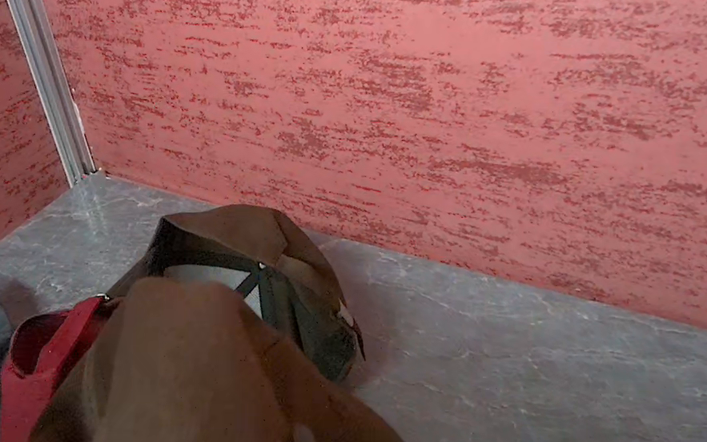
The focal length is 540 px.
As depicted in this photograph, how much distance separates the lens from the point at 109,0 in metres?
0.641

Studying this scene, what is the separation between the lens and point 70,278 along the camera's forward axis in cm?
63.3

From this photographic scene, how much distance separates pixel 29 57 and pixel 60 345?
0.563 metres

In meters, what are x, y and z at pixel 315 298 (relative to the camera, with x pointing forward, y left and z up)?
(0.508, 0.039, -0.064)

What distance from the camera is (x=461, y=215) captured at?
60.0 centimetres

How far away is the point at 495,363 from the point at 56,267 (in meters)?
0.522

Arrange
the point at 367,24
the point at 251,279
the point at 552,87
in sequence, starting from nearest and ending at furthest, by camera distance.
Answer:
the point at 552,87 < the point at 367,24 < the point at 251,279

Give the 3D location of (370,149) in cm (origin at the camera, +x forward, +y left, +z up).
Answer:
(60.0, -1.5, 7.6)

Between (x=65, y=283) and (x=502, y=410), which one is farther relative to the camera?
(x=65, y=283)

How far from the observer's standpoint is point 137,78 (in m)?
0.698

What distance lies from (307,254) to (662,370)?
12.55 inches

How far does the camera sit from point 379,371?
0.526m

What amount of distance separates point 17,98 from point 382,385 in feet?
2.099

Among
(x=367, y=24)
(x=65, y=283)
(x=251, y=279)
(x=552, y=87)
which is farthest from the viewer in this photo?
(x=65, y=283)

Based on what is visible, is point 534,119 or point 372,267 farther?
point 372,267

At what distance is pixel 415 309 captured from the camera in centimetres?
58.2

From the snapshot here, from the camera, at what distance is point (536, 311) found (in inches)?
22.77

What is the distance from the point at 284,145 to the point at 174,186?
0.777ft

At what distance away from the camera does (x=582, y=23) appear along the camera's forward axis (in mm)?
447

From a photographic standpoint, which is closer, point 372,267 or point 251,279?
point 251,279

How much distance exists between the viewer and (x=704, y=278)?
531 millimetres

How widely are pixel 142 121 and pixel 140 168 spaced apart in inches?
3.48

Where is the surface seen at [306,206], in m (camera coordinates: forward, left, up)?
(0.695, 0.065, 0.020)
